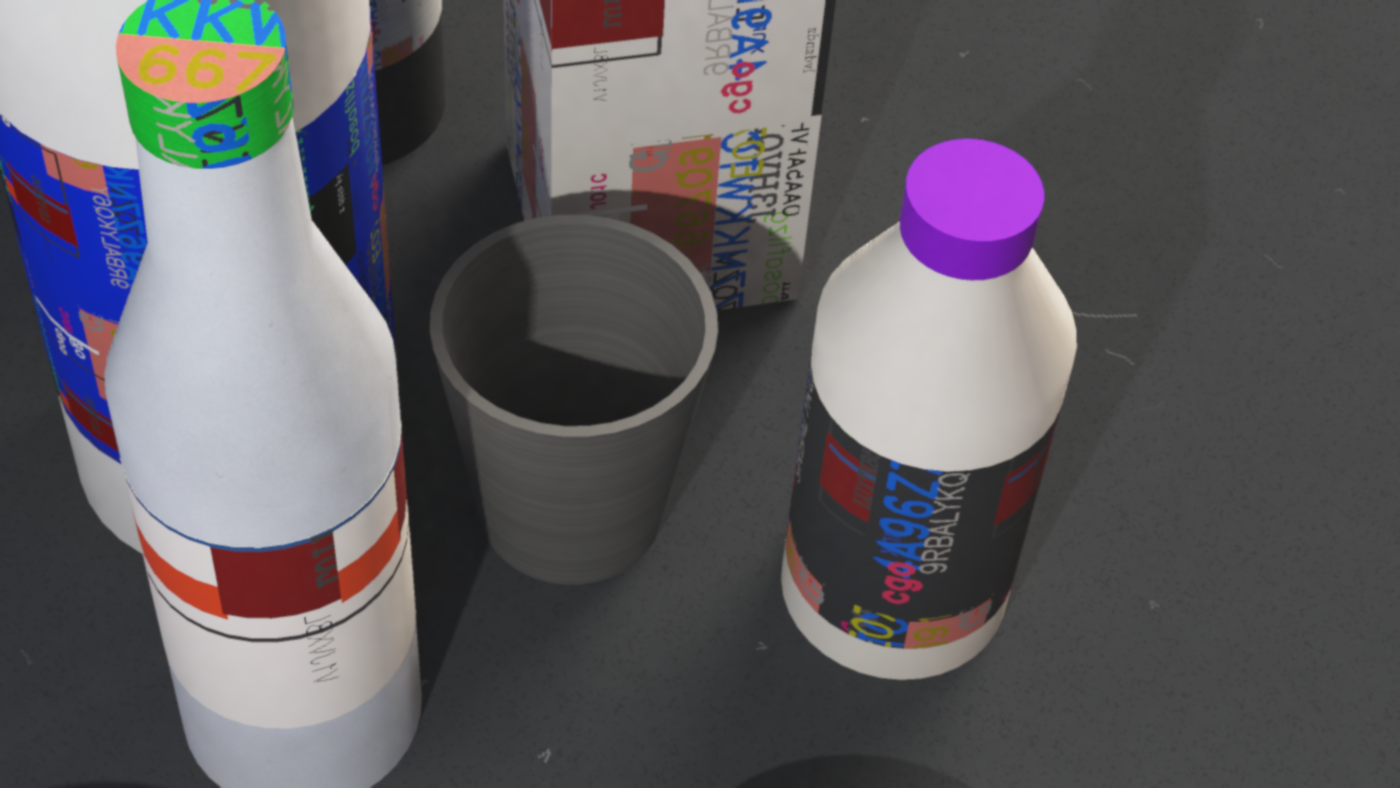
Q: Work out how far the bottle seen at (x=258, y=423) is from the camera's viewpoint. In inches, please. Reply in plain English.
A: The bottle seen at (x=258, y=423) lies at roughly 18.9 inches from the camera.
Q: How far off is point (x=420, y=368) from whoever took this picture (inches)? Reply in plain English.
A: Point (x=420, y=368) lies at roughly 26.9 inches from the camera.
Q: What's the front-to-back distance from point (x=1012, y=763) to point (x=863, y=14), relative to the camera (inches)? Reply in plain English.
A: Behind point (x=1012, y=763), at a greater camera distance, sits point (x=863, y=14), by 6.5 inches.
